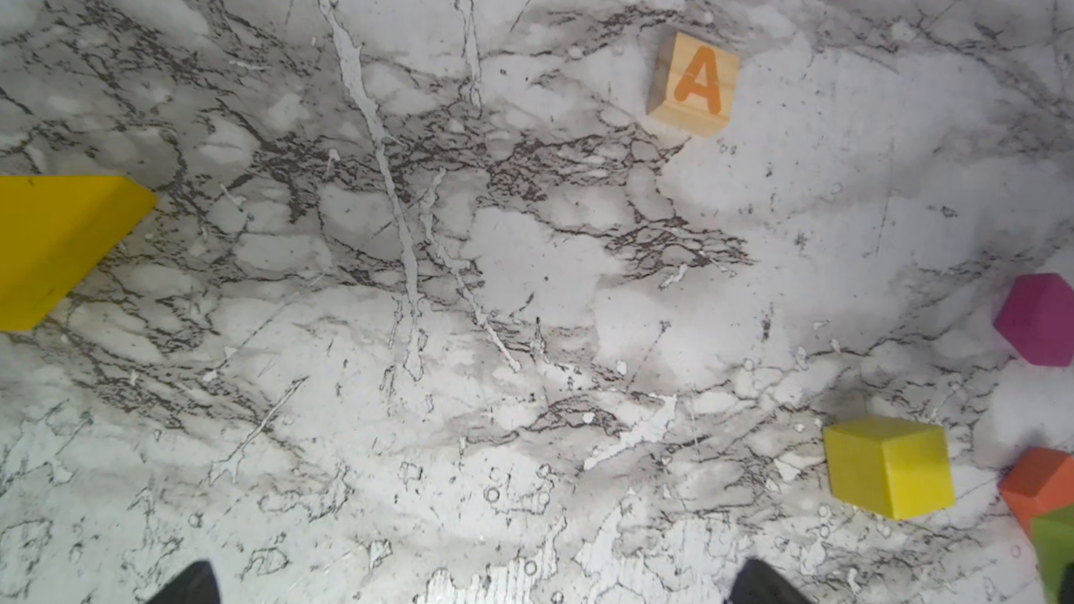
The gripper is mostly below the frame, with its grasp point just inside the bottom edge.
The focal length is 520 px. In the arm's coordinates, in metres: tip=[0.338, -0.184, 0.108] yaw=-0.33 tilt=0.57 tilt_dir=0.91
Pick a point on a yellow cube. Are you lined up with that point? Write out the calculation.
Yellow cube: pixel (888, 455)
Spot straight below the gripper: (408, 461)
Error right in the picture: about 0.183 m
Error up in the picture: about 0.000 m
Picture right, in the arm's axes = (cos(yaw), sin(yaw)) = (cos(-0.33), sin(-0.33)) = (0.946, -0.324)
Picture up, in the arm's axes = (-sin(yaw), cos(yaw)) = (0.324, 0.946)
Move = error right * picture right + error up * picture up = 0.183 * (0.946, -0.324) + 0.000 * (0.324, 0.946) = (0.173, -0.059) m
Goal = tip + move = (0.338, -0.184) + (0.173, -0.059) = (0.511, -0.243) m
Distance to move = sqrt(0.173^2 + (-0.059)^2) = 0.183 m
Lined up (within 0.02 m)? 0.183 >= 0.02, so no
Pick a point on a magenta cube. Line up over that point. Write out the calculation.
Magenta cube: pixel (1044, 319)
Spot straight below the gripper: (408, 461)
Error right in the picture: about 0.292 m
Error up in the picture: about 0.050 m
Picture right, in the arm's axes = (cos(yaw), sin(yaw)) = (cos(-0.33), sin(-0.33)) = (0.946, -0.324)
Picture up, in the arm's axes = (-sin(yaw), cos(yaw)) = (0.324, 0.946)
Move = error right * picture right + error up * picture up = 0.292 * (0.946, -0.324) + 0.050 * (0.324, 0.946) = (0.292, -0.047) m
Goal = tip + move = (0.338, -0.184) + (0.292, -0.047) = (0.630, -0.231) m
Distance to move = sqrt(0.292^2 + (-0.047)^2) = 0.296 m
Lined up before moving (within 0.02 m)? 0.296 >= 0.02, so no
